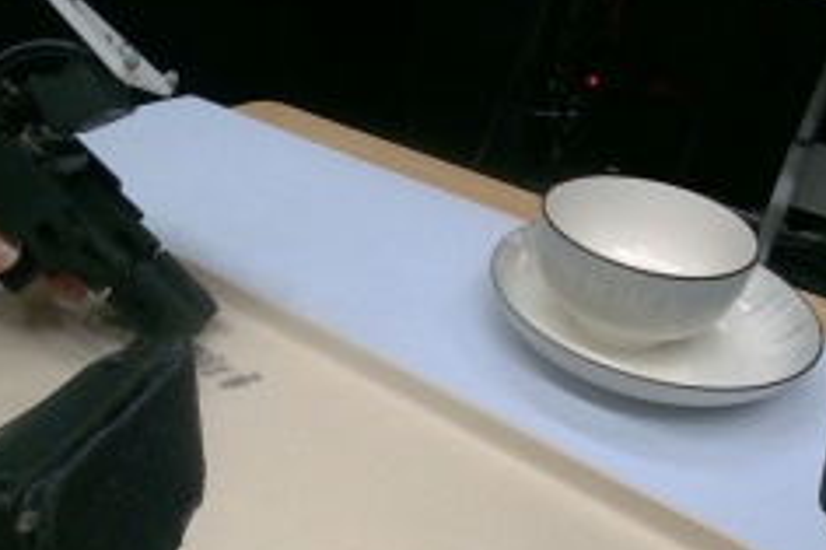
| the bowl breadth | 10.8 cm |
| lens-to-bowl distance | 34.9 cm |
